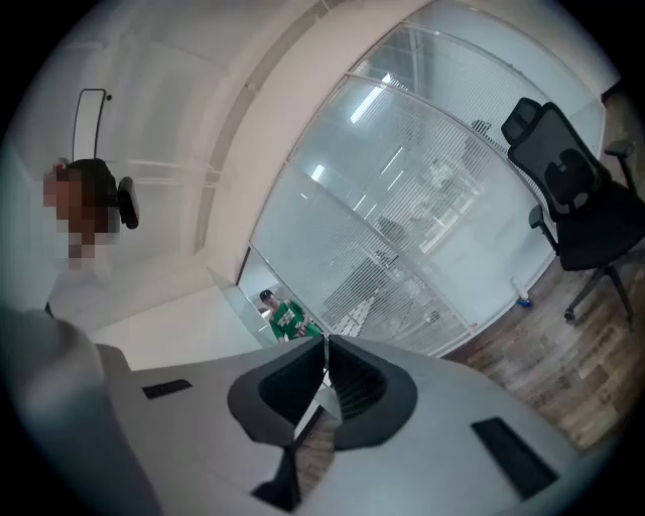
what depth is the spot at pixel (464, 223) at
It's roughly 0.77 m from the lens.
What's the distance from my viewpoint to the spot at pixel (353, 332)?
Its depth is about 1.33 m.
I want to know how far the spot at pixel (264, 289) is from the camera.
Roughly 1.81 m.
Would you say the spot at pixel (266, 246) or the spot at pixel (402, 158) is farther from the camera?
The spot at pixel (266, 246) lies farther out.
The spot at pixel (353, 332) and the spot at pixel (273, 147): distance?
~1.96 m
